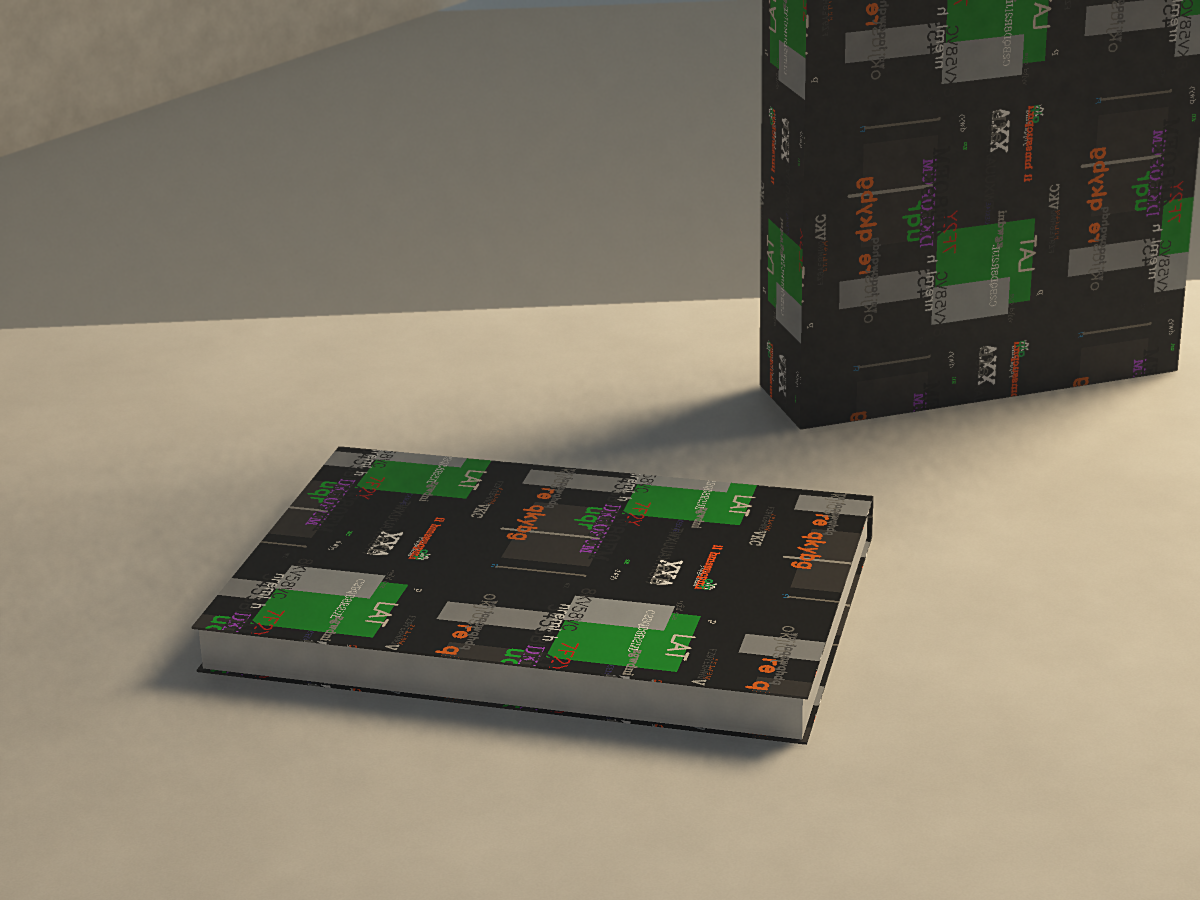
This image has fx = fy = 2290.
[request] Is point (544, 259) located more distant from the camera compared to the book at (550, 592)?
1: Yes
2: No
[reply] 1: Yes
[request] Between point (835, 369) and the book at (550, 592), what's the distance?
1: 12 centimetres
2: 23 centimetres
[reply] 2: 23 centimetres
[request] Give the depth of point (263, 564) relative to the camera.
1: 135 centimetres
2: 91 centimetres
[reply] 2: 91 centimetres
